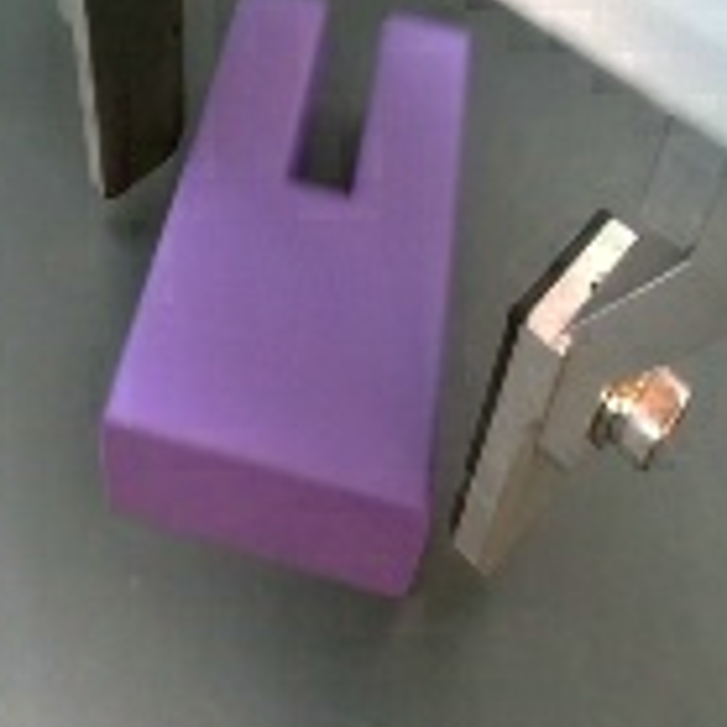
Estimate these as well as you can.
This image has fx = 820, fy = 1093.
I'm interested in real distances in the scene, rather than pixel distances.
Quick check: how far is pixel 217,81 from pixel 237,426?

69 millimetres

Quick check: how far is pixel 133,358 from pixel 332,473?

35 millimetres

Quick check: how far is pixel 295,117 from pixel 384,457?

65 millimetres

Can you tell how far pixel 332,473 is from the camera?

125 millimetres

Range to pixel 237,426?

126 millimetres

